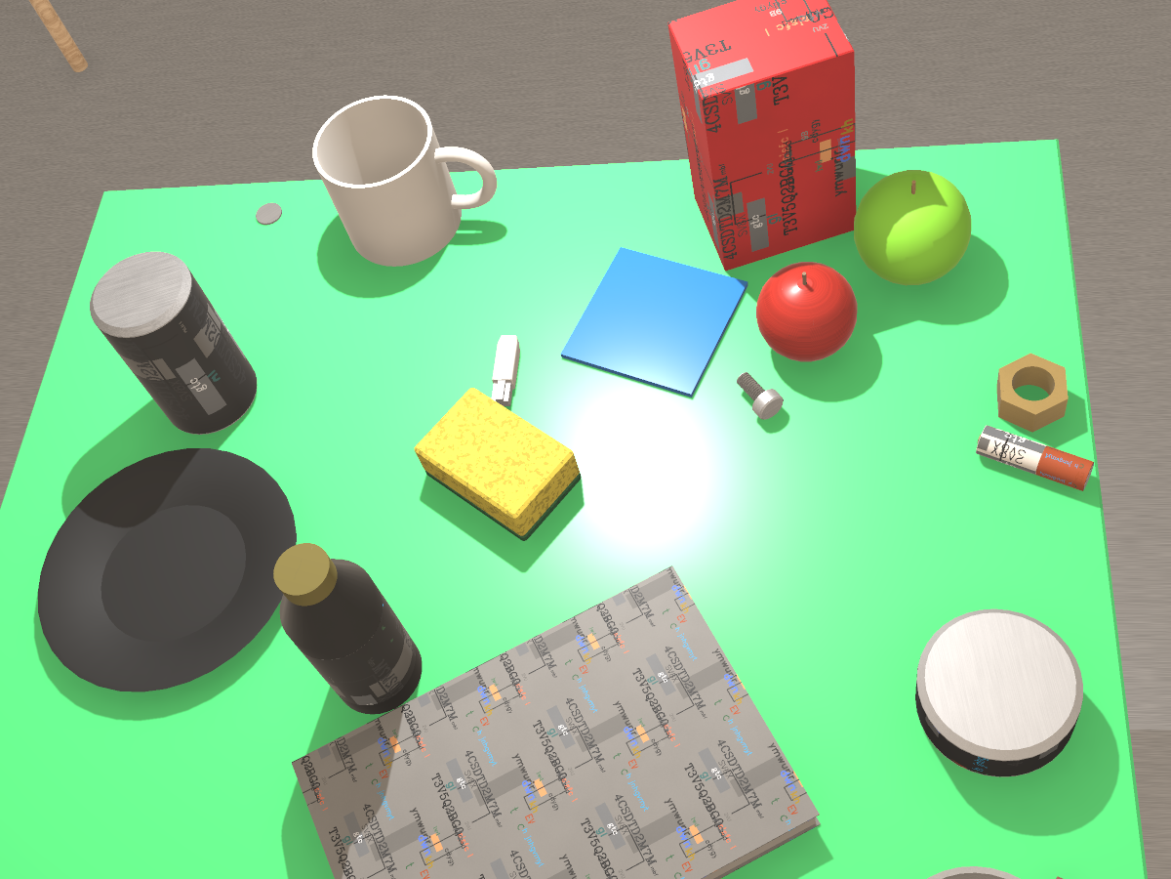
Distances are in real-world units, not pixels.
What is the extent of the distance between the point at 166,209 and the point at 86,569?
12.17 inches

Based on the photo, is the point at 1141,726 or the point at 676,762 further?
the point at 1141,726

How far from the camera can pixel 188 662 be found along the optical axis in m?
0.865

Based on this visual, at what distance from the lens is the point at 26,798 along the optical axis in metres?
0.850

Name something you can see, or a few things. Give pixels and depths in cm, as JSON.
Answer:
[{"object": "bolt", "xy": [760, 397], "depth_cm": 88.9}, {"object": "box", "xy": [768, 124], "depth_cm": 86.2}]

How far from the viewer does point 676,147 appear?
2.200 m

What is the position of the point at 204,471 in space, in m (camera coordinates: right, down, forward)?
(-0.250, 0.021, 0.938)

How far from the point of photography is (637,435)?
911 mm

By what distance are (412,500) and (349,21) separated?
1.766 metres

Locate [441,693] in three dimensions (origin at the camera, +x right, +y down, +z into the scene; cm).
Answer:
(-8.3, 14.6, 82.0)

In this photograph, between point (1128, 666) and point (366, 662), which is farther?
point (1128, 666)

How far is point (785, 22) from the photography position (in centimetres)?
85.1

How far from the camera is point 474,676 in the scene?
2.699 ft

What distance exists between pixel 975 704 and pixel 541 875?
24.6 cm

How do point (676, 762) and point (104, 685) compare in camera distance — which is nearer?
point (676, 762)

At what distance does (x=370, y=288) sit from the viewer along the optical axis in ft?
3.320

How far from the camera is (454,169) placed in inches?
88.75

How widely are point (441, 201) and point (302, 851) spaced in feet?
1.457
